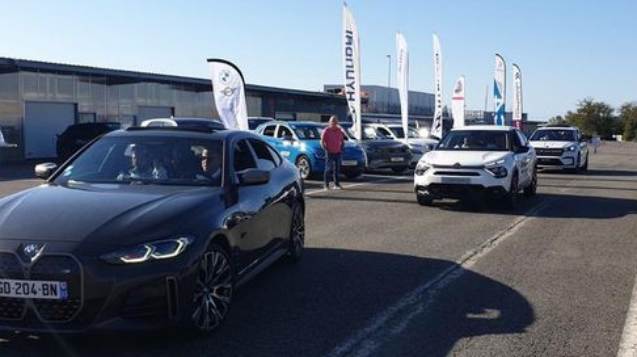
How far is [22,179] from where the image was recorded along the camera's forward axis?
20.3 metres

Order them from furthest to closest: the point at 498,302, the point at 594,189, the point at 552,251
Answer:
the point at 594,189, the point at 552,251, the point at 498,302

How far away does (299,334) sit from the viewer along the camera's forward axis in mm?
5022

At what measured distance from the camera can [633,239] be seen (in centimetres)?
948

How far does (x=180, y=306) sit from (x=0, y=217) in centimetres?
142

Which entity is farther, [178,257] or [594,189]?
[594,189]

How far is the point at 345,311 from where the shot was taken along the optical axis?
18.5ft

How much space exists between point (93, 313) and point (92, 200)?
1060mm

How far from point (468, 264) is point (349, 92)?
60.6ft

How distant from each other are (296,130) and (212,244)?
1537 centimetres

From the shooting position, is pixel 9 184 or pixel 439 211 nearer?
pixel 439 211

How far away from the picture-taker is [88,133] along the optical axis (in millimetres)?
24872

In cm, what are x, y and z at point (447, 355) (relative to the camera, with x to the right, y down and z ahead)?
(88, 120, 455)

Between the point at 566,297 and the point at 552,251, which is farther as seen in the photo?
the point at 552,251

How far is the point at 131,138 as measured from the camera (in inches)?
248

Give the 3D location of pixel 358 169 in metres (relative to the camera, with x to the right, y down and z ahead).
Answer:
(1.21, -0.25, 20.22)

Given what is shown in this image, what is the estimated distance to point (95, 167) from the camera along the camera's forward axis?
19.8ft

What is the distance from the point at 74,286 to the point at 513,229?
7620 millimetres

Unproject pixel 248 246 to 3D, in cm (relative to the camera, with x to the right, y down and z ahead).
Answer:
(-60, 58, 585)

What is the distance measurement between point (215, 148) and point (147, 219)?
153 centimetres

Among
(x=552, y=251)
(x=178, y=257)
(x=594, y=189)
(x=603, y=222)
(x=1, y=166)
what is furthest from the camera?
(x=1, y=166)

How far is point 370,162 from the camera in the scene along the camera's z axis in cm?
2221

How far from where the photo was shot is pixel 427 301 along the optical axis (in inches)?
234
